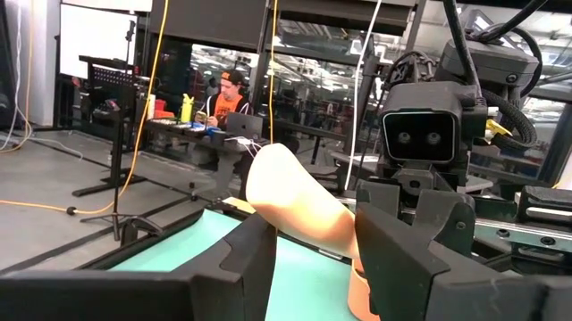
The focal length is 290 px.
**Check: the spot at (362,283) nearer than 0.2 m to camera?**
no

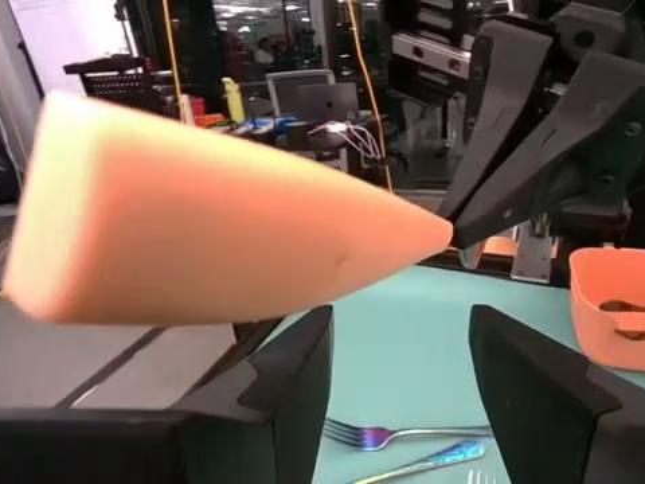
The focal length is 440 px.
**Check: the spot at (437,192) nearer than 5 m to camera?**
yes

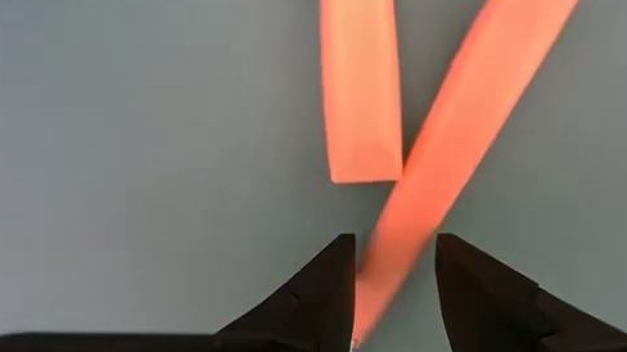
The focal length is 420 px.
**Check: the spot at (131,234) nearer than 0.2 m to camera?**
yes

